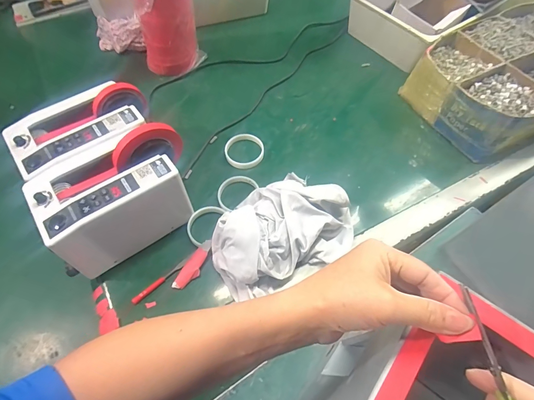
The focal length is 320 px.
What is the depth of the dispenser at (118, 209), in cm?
54.4
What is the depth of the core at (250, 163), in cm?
68.5
